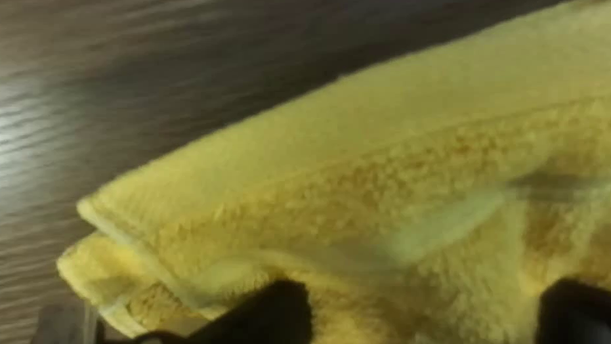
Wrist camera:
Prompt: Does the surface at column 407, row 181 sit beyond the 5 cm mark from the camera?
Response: yes

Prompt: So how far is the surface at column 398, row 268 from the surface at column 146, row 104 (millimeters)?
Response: I'd say 76 mm.

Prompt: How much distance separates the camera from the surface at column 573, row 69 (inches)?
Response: 4.2 in, roughly.

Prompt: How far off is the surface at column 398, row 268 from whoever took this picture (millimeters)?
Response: About 127 mm from the camera.

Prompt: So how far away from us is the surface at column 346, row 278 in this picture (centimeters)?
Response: Around 13.0 cm.

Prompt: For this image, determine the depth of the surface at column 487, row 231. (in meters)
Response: That's 0.123 m.

